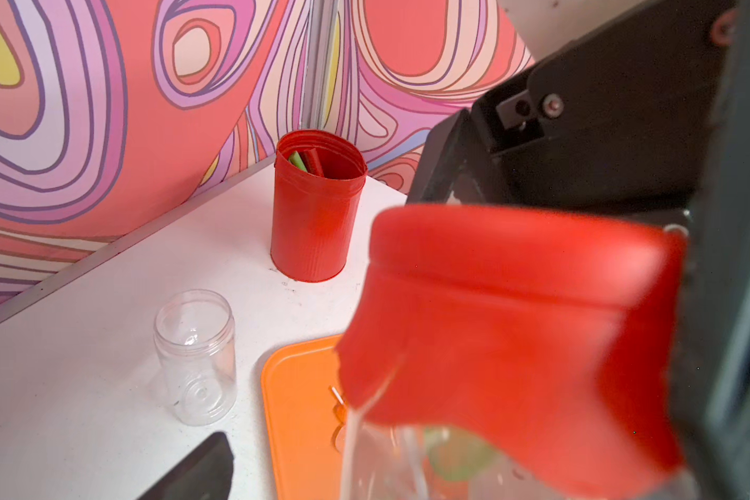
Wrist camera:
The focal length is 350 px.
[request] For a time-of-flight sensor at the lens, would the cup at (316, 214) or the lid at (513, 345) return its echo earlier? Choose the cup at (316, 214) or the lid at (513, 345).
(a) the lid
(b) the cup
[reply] (a)
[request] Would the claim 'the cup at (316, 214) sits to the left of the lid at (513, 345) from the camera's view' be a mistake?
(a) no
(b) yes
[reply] (a)
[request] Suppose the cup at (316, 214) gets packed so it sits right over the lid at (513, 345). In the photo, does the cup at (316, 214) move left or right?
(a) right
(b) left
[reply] (a)
